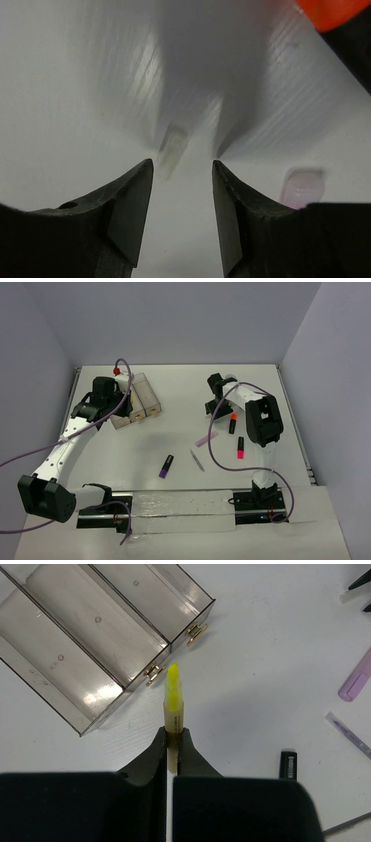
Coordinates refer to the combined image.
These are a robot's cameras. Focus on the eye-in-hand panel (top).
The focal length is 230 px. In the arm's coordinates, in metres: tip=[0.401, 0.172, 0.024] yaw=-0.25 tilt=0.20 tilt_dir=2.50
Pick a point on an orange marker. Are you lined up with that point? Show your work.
Orange marker: at (333, 12)
Where the gripper would land: (184, 157)
Error right in the image ~ 0.054 m
Error up in the image ~ 0.096 m
Image right, in the arm's axes = (cos(yaw), sin(yaw)) = (cos(-0.25), sin(-0.25)) = (0.969, -0.247)
Image up, in the arm's axes = (-sin(yaw), cos(yaw)) = (0.247, 0.969)
Move = error right * image right + error up * image up = 0.054 * (0.969, -0.247) + 0.096 * (0.247, 0.969) = (0.076, 0.080) m
Target = tip + move = (0.401, 0.172) + (0.076, 0.080) = (0.477, 0.252) m
Length of the move = sqrt(0.076**2 + 0.080**2) = 0.110 m
Lined up (within 0.02 m)? 0.110 >= 0.02, so no
